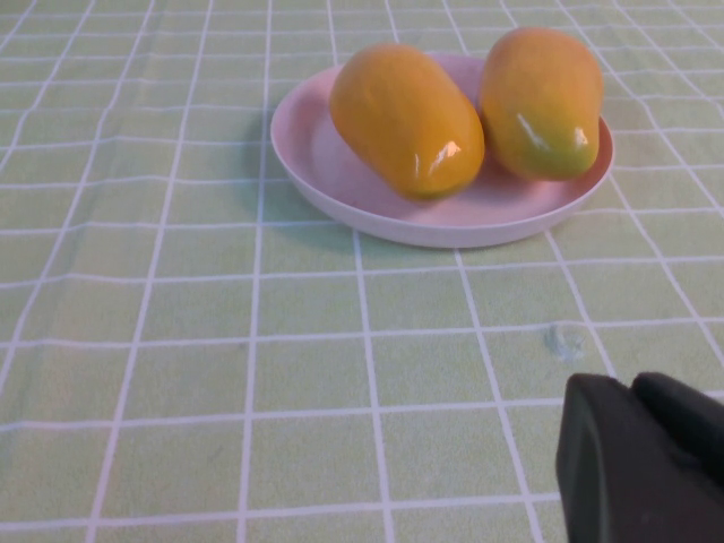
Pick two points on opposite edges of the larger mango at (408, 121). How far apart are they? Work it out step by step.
Real size ≈ 6.3 cm
Edge pixels: (367, 164), (451, 79)
Size in pixels = √((451 − 367)² + (164 − 79)²) = 120 px
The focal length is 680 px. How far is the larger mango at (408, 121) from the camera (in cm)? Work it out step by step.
Distance from the camera = focal length × real size / size in pixels = 680 × 6.3 / 120 = 35.7 cm
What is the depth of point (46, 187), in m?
0.370
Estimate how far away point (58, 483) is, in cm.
23.7
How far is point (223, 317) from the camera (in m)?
0.298
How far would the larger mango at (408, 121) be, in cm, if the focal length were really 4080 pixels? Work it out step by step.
Distance from the camera = focal length × real size / size in pixels = 4080 × 6.3 / 120 = 214.2 cm
